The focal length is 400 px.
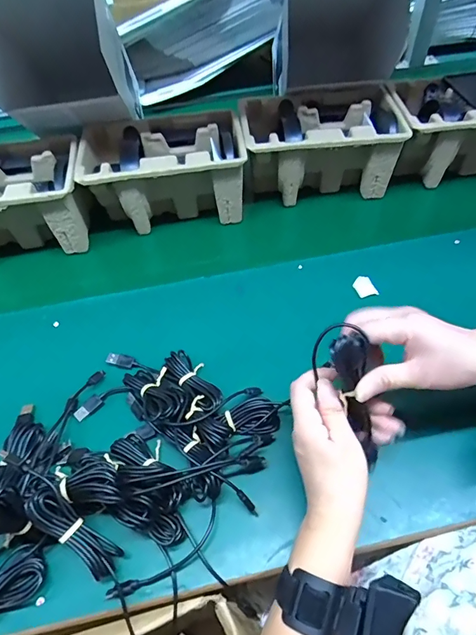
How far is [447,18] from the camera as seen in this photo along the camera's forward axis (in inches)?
33.81

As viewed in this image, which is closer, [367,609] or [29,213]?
[367,609]

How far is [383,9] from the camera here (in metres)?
0.615

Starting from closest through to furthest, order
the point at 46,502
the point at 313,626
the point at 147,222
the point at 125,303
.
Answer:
the point at 313,626 → the point at 46,502 → the point at 125,303 → the point at 147,222

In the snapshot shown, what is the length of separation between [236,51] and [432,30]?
1.396 ft

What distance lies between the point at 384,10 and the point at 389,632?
2.501 ft

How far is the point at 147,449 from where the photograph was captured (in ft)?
1.297

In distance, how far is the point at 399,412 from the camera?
418 mm

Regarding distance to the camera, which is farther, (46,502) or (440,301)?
(440,301)

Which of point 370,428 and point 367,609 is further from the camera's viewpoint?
point 370,428

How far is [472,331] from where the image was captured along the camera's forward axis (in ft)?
1.083

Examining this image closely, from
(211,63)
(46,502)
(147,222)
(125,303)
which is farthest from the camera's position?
(211,63)

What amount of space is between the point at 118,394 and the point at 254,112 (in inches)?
19.63

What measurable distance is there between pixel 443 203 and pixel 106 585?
689 mm

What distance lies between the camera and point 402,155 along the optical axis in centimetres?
59.8

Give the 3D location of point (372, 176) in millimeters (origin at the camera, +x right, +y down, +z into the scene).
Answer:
(197, -207, 599)

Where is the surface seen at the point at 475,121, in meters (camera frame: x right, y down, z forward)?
(0.325, -0.267, 0.557)

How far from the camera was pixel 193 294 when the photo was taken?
542 mm

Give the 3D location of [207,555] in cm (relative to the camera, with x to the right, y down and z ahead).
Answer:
(-2.6, 20.4, 34.0)

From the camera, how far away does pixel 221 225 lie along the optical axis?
2.047 feet

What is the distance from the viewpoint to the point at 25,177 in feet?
1.936

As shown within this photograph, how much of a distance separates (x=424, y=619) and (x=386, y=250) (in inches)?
16.67

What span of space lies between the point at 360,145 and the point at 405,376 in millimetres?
362
